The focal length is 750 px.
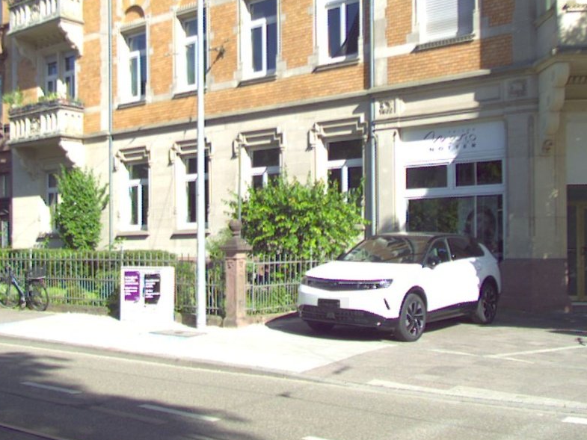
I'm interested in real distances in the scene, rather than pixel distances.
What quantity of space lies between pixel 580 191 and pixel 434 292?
5.78m

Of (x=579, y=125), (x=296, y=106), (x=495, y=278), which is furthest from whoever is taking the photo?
(x=296, y=106)

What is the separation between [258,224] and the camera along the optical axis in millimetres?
15589

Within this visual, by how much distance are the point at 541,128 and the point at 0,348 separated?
11.4 meters

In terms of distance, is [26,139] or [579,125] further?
[26,139]

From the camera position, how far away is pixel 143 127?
2268 centimetres

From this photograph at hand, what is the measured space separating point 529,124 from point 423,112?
2.38m

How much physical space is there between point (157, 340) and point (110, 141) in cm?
1356

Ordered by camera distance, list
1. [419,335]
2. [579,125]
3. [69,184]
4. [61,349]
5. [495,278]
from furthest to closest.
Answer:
1. [69,184]
2. [579,125]
3. [495,278]
4. [419,335]
5. [61,349]

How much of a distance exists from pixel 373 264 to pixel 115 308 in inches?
226

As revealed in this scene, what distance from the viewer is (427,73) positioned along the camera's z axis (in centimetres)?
1733

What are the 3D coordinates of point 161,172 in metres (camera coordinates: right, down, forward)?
(-4.03, -1.41, 22.29)

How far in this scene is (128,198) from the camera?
77.4 feet

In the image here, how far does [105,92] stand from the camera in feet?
77.4

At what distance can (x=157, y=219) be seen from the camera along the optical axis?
22344 millimetres

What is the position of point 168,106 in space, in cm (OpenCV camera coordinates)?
(-377, -331, 2214)

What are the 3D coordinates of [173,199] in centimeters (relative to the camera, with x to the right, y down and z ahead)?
(-358, -62, 2200)

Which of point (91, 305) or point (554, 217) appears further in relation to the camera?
point (554, 217)

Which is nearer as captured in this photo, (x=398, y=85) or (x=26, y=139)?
(x=398, y=85)

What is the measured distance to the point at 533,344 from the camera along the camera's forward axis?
1076cm

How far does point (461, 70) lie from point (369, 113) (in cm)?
245

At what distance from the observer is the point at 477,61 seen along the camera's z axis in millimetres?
16881

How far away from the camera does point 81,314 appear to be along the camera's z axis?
1469cm
